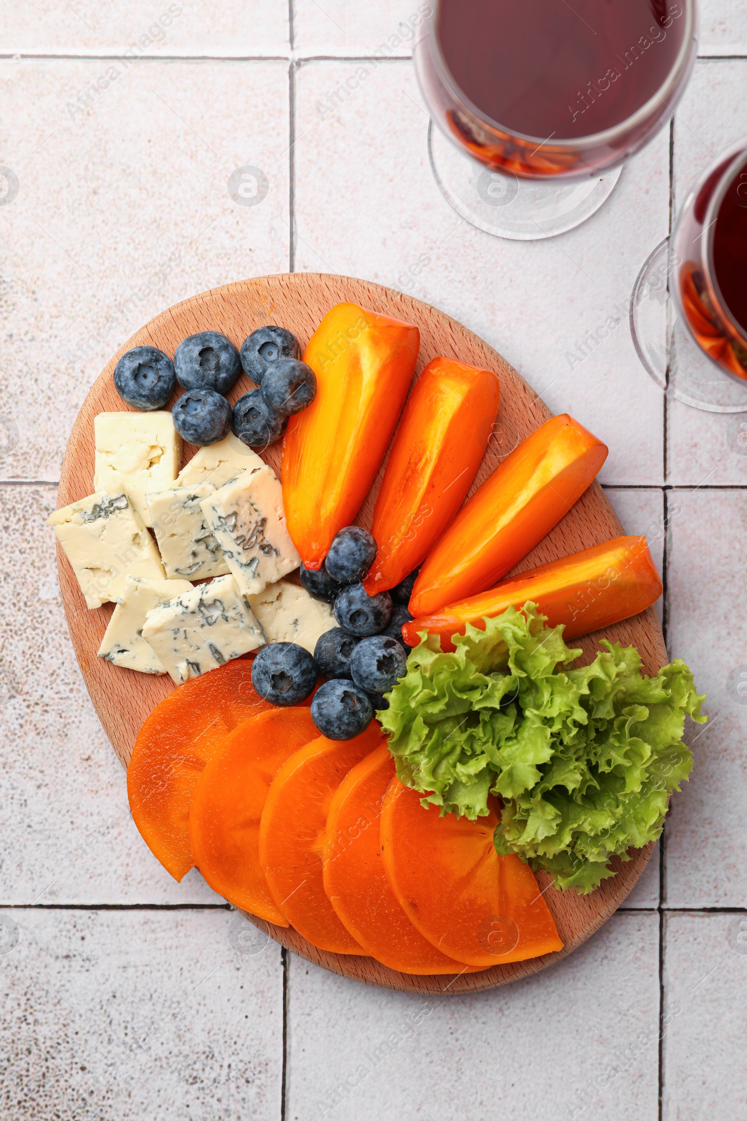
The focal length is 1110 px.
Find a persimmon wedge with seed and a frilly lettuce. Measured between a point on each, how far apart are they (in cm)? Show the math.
Persimmon wedge with seed: at (343, 422), depth: about 33.9 cm
Frilly lettuce: at (543, 742), depth: about 31.3 cm
Gap across the image: about 11.0 cm
Depth gap = 33.9 - 31.3 = 2.6 cm
Straight-line distance = sqrt(gap across the image^2 + depth gap^2) = sqrt(11.0^2 + 2.6^2) = 11.3 cm
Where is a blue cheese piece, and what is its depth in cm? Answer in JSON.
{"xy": [252, 529], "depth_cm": 34.2}
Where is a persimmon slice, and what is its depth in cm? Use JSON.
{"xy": [185, 755], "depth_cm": 34.7}
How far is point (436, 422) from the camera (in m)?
0.336
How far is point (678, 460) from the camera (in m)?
0.372
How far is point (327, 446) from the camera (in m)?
0.340
